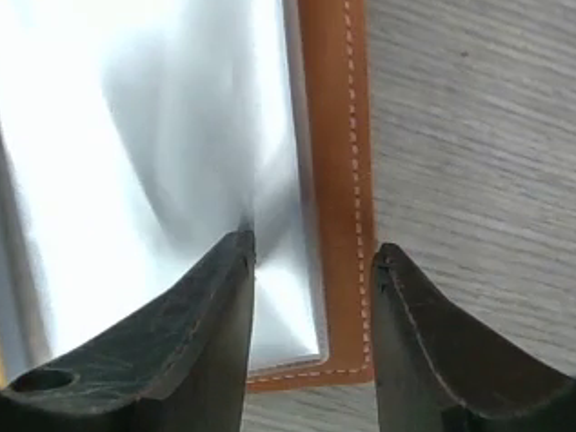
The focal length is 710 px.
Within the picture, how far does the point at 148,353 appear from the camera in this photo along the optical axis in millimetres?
88

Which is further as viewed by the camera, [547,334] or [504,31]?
[547,334]

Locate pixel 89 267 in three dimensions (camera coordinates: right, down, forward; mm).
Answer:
(-42, 11, 154)

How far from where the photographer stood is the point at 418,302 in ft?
0.351

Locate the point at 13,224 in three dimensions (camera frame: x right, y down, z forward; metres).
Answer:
(-0.057, 0.002, 0.150)

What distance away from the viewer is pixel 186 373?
0.081m

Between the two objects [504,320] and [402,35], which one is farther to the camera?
[504,320]

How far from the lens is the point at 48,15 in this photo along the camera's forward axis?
13.6 cm

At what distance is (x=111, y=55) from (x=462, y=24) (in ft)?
0.234

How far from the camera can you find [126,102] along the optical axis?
0.468ft

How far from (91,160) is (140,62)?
2.3cm

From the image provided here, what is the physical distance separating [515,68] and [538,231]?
0.038m

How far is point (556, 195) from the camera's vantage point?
0.157 m

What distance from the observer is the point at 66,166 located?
0.146 m

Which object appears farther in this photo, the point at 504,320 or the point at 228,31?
the point at 504,320

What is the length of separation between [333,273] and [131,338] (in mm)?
72

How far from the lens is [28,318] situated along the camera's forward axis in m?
0.157

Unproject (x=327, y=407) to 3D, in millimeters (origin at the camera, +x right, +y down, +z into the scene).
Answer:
(10, 45, 171)

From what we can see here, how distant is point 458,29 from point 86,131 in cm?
7.9

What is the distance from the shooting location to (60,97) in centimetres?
14.1

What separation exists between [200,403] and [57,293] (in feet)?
0.257
